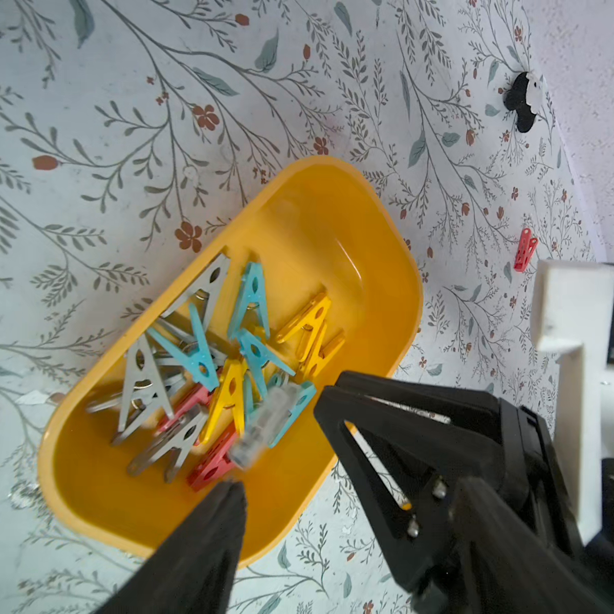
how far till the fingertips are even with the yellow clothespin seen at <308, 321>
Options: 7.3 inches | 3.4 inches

7.3 inches

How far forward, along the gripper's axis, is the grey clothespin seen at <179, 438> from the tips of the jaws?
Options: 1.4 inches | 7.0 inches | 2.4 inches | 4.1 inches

4.1 inches

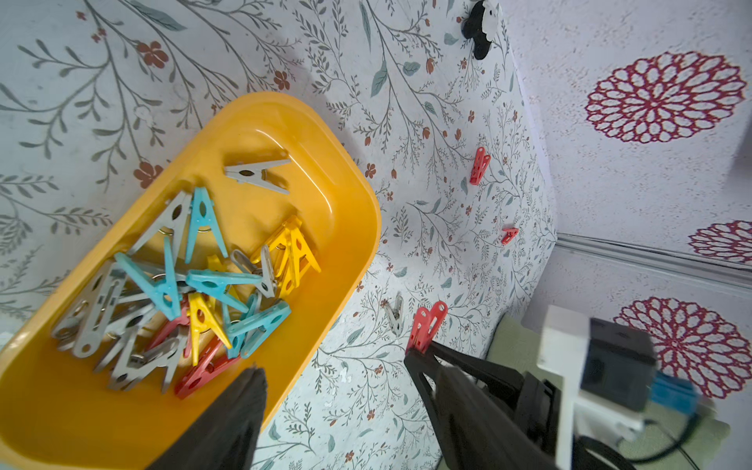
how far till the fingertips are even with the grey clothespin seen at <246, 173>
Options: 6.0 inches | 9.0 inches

6.0 inches

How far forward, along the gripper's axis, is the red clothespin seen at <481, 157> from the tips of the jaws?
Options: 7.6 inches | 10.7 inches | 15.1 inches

15.1 inches

